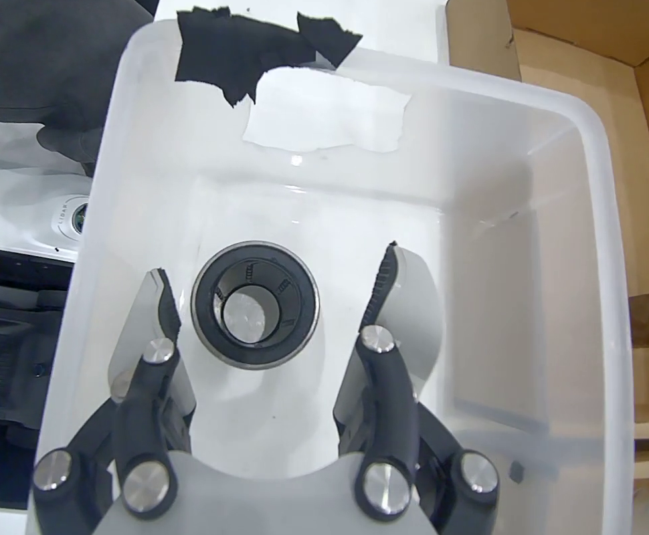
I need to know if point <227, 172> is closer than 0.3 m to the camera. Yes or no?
Yes
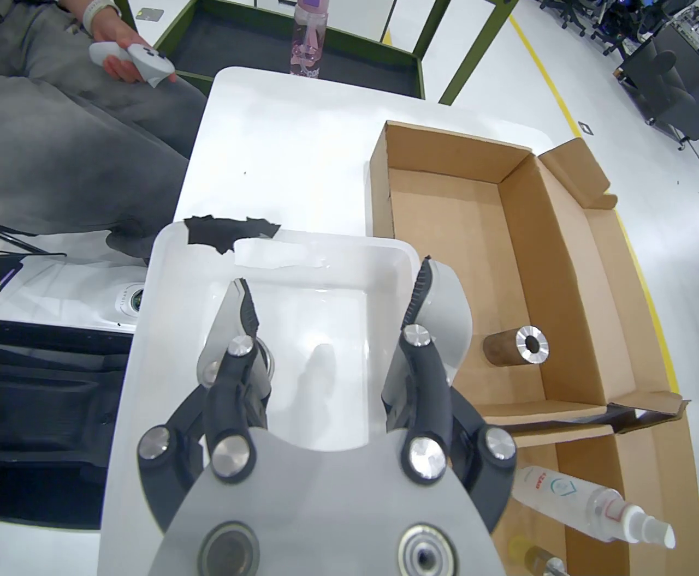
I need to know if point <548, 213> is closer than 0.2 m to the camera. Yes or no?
No
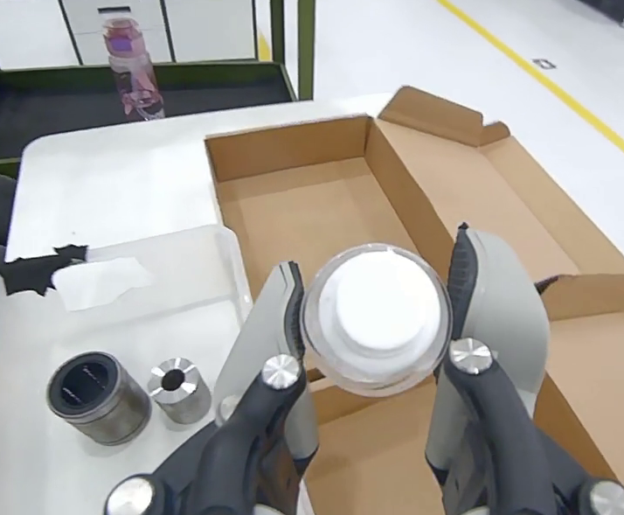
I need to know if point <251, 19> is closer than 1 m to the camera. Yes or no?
No
